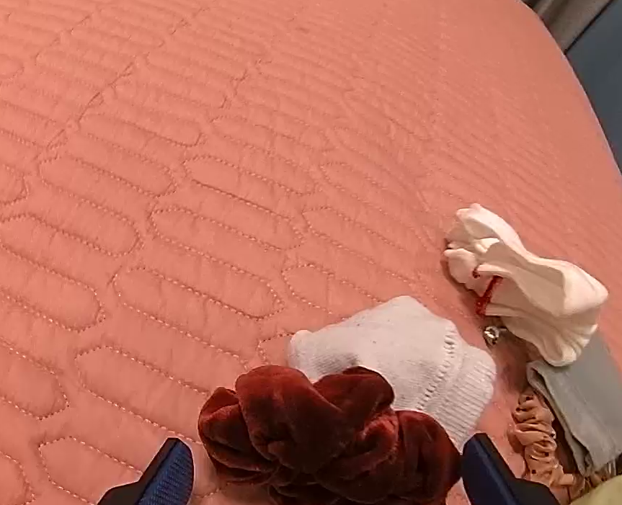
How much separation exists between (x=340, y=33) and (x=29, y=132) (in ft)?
0.844

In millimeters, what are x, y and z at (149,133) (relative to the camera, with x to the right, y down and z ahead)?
(-80, -62, 208)

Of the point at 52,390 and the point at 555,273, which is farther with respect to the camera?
the point at 555,273

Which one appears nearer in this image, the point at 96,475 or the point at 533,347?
the point at 96,475

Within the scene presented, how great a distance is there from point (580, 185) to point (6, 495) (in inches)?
18.50

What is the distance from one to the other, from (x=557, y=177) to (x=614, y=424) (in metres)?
0.240

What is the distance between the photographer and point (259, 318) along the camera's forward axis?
6.83 inches

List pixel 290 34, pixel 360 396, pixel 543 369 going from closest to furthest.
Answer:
1. pixel 360 396
2. pixel 543 369
3. pixel 290 34

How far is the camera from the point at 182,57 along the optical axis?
9.95 inches

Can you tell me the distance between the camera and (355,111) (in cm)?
28.0

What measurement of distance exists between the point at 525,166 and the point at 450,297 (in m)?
0.186

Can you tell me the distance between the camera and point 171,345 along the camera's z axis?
0.155m

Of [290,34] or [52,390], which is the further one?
[290,34]

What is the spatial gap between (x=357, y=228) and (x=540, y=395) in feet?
0.413

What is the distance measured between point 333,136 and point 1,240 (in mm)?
183

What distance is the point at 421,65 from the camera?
36.3 cm

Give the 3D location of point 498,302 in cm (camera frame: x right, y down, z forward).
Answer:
(9.6, 2.3, 21.2)

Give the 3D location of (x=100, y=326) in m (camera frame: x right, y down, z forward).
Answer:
(-0.077, 0.025, 0.148)

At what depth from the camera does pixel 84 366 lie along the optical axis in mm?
138

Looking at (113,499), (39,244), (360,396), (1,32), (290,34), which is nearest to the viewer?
(113,499)

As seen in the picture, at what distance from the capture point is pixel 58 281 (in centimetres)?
15.2

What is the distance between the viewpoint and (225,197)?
202 mm

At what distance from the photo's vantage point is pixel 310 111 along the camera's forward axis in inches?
10.30
